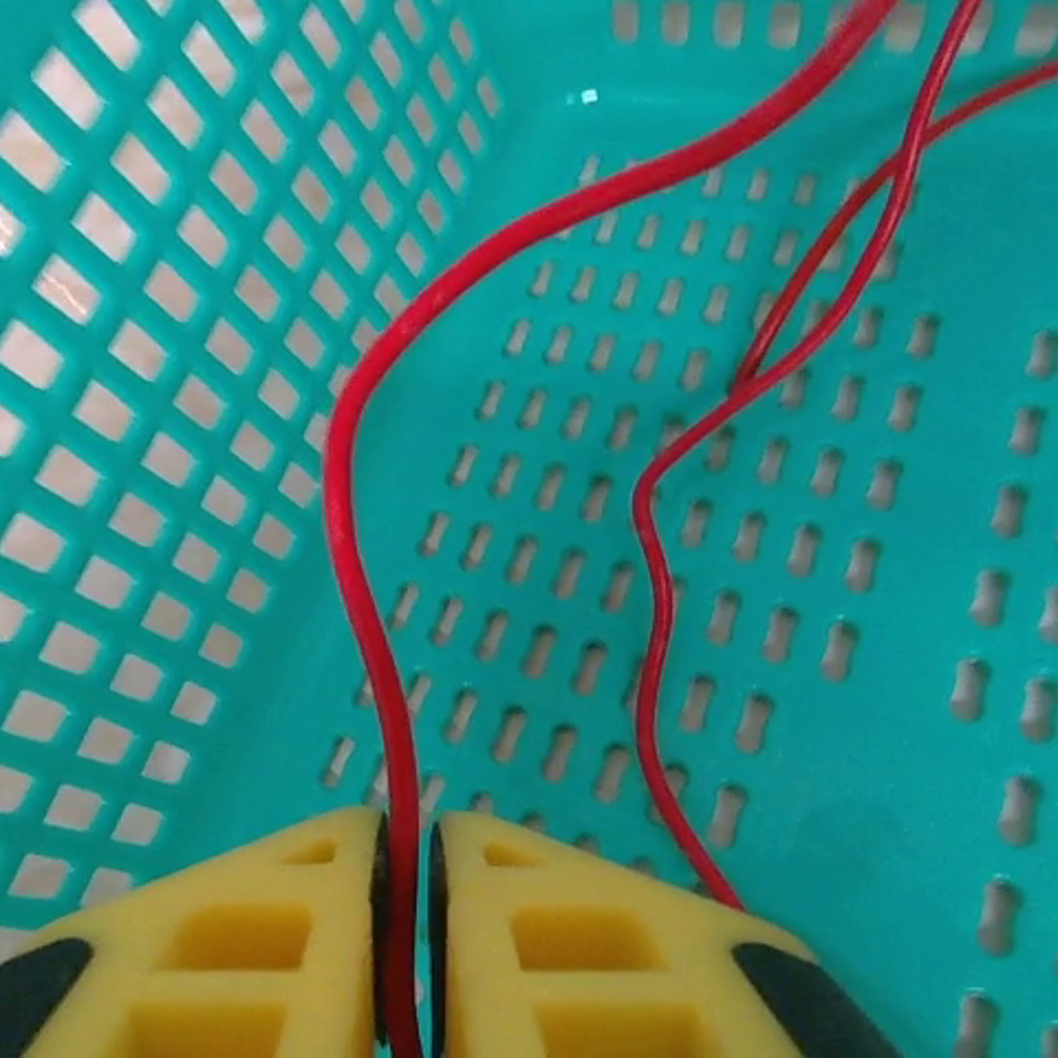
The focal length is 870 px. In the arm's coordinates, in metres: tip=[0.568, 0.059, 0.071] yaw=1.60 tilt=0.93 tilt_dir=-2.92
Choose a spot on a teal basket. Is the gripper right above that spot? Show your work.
Teal basket: at (62, 258)
Where the gripper would land: (411, 852)
Error right in the image ≈ -0.044 m
Error up in the image ≈ 0.075 m
Image right, in the arm's axes = (cos(yaw), sin(yaw)) = (cos(1.60), sin(1.60)) = (-0.029, 1.000)
Image up, in the arm's axes = (-sin(yaw), cos(yaw)) = (-1.000, -0.029)
Move = error right × image right + error up × image up = -0.044 × (-0.029, 1.000) + 0.075 × (-1.000, -0.029) = (-0.074, -0.046) m
Target = tip + move = (0.568, 0.059) + (-0.074, -0.046) = (0.494, 0.013) m
Distance to move = √((-0.074)² + (-0.046)²) = 0.087 m
Lined up (within 0.02 m)? 0.087 ≥ 0.02, so no
